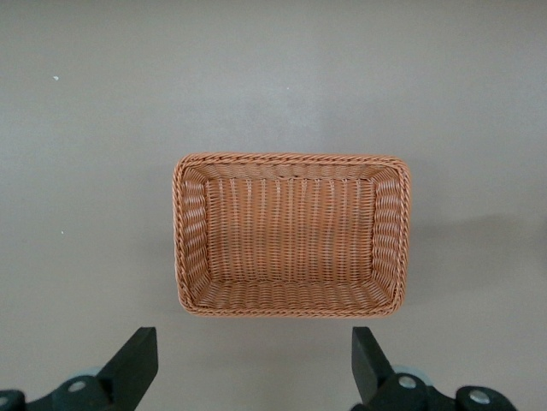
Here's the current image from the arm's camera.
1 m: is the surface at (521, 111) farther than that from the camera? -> no
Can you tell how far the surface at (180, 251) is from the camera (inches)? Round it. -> 19 in
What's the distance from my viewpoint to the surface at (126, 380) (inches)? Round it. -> 5 in
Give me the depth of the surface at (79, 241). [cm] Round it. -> 55 cm
